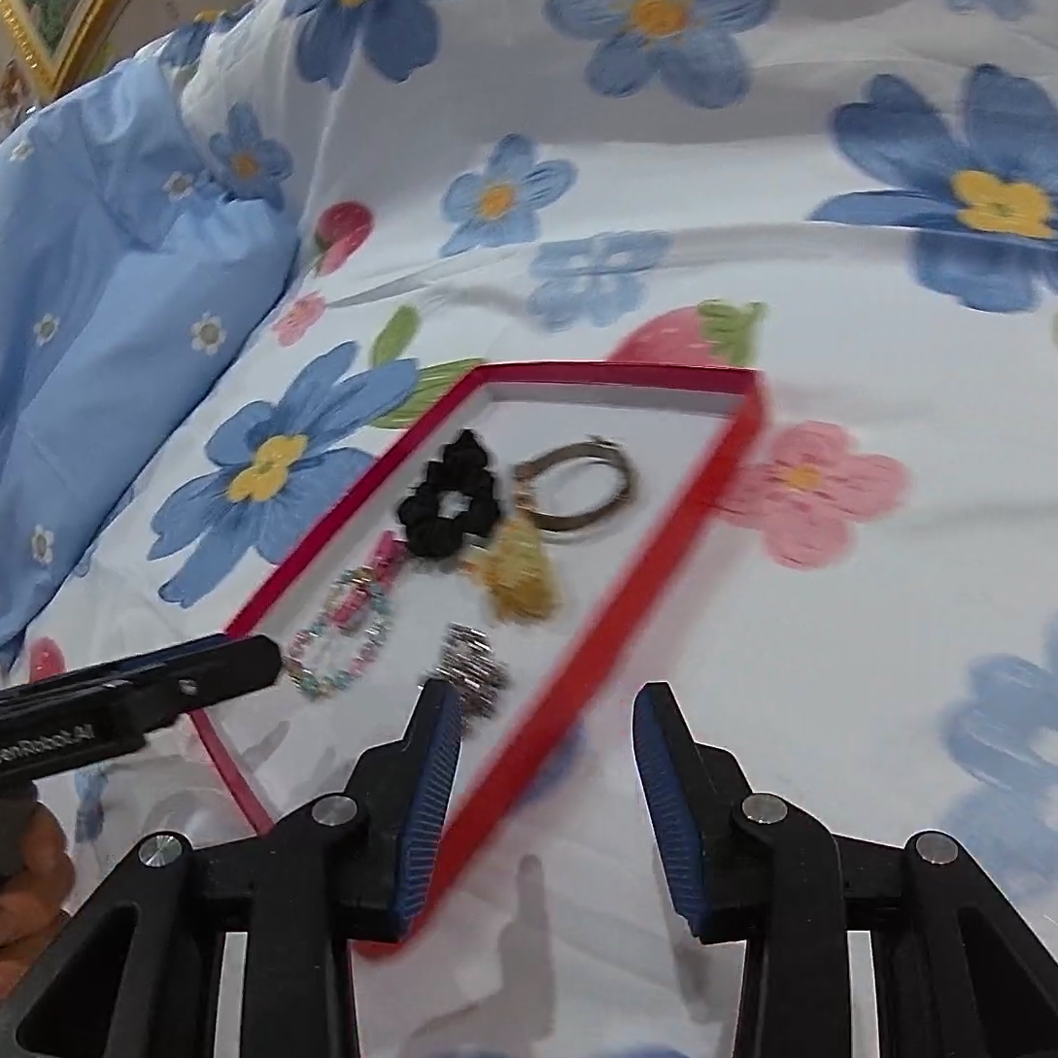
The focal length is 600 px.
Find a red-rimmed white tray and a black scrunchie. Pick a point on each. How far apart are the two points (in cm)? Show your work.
Red-rimmed white tray: pixel (685, 426), depth ≈ 29.4 cm
Black scrunchie: pixel (464, 474), depth ≈ 32.3 cm
Difference across the image ≈ 11.6 cm
Depth difference = 32.3 − 29.4 = 2.9 cm
Distance = √(difference across the image² + depth difference²) = √(11.6² + 2.9²) = 12.0 cm
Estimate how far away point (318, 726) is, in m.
0.264
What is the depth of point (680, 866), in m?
0.079
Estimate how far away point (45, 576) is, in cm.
49.6
